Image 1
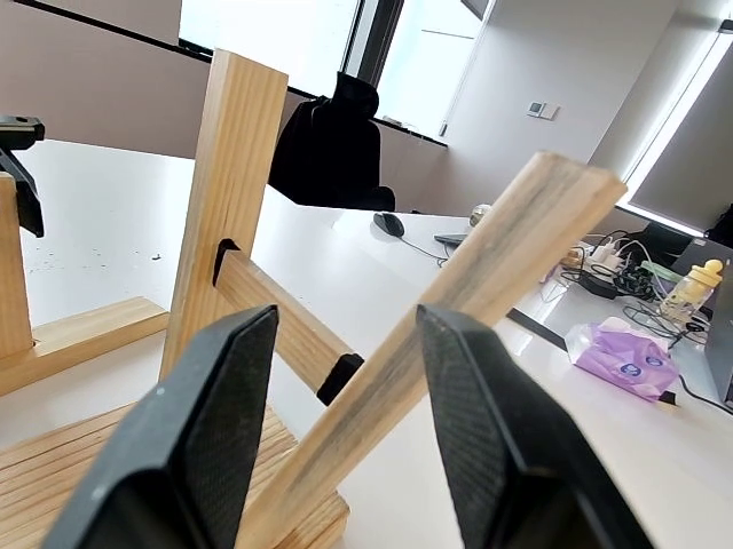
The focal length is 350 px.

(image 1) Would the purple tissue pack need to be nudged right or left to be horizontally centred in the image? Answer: Left
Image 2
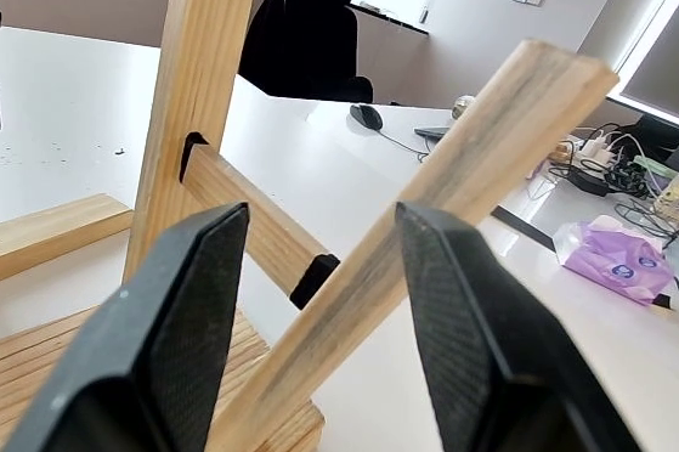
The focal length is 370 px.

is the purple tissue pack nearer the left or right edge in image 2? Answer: Right
